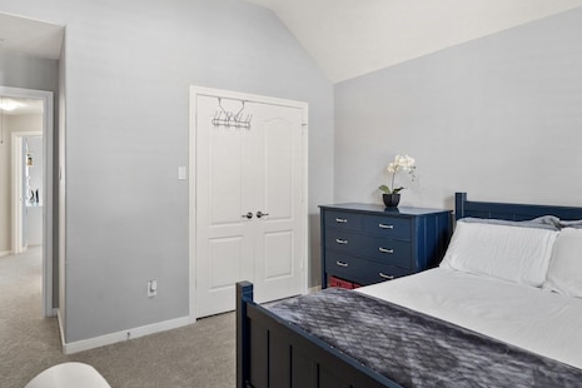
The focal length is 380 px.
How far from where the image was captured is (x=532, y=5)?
8.75 feet

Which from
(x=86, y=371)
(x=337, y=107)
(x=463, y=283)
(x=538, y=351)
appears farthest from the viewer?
(x=337, y=107)

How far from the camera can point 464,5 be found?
2.89 m

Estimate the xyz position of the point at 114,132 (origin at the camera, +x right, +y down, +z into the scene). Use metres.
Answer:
(-1.40, -0.49, 2.95)

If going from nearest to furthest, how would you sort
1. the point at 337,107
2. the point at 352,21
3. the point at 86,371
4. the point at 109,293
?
1. the point at 86,371
2. the point at 109,293
3. the point at 352,21
4. the point at 337,107

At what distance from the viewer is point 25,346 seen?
115 inches

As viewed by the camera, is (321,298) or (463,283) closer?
(321,298)

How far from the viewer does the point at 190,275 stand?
3.39 m

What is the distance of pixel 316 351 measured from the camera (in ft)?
4.54

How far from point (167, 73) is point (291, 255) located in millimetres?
2200

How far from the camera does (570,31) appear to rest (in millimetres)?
2595

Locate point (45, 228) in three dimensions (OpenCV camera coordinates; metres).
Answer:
(-2.28, 0.31, 3.49)

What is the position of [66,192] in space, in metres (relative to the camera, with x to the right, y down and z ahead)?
(-1.65, -0.02, 2.76)

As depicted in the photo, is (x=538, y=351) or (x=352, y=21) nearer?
(x=538, y=351)

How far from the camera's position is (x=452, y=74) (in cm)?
328

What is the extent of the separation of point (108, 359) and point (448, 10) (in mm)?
3665

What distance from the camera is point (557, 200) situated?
2708mm

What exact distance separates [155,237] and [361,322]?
209 cm

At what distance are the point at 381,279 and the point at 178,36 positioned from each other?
272 centimetres

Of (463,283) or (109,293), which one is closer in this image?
(463,283)

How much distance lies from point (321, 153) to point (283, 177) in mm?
599

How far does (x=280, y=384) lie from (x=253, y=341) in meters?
0.26

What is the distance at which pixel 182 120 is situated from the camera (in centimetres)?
328
